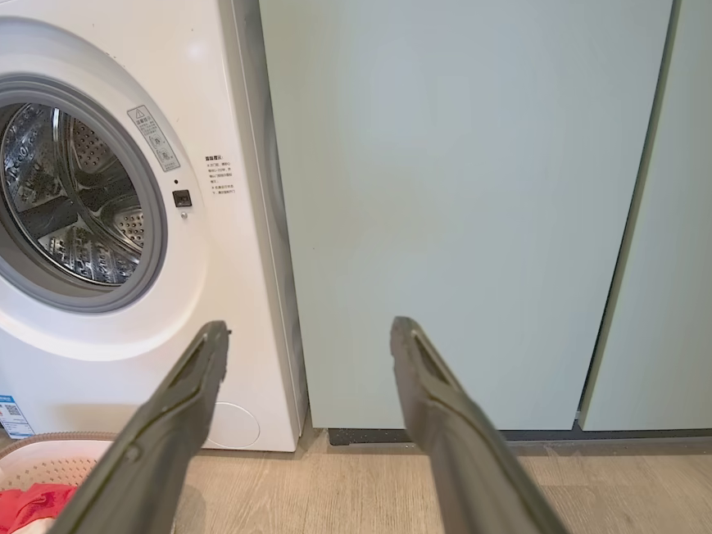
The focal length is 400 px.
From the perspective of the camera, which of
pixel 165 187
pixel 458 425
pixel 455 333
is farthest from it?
pixel 455 333

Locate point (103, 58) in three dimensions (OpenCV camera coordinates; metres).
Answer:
(-0.289, -0.240, 0.417)

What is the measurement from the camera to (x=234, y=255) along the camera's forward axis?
0.513m

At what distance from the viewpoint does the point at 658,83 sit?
0.448m

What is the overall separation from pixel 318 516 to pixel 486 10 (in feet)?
2.290

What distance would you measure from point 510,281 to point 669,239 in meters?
0.190

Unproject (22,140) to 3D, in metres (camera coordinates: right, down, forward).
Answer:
(-0.620, -0.237, 0.656)

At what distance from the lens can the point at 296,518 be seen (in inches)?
23.61

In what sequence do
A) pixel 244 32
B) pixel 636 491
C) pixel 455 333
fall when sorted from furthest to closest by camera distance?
pixel 636 491, pixel 455 333, pixel 244 32

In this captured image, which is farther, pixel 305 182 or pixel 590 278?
pixel 590 278

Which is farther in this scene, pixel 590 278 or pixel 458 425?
pixel 590 278

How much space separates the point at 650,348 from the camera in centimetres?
58.9

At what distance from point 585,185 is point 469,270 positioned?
0.532 ft

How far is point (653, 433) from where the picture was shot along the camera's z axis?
2.202 ft

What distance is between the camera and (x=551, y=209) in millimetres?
503

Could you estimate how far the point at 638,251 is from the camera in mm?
528

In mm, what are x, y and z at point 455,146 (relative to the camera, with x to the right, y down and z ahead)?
(112, -136, 468)

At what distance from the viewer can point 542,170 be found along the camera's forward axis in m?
0.484

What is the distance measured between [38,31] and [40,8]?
0.029 meters

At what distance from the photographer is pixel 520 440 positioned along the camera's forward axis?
26.59 inches

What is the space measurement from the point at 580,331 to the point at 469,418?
0.581m

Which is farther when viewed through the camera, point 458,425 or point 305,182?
point 305,182

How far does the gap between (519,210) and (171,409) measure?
0.497 metres
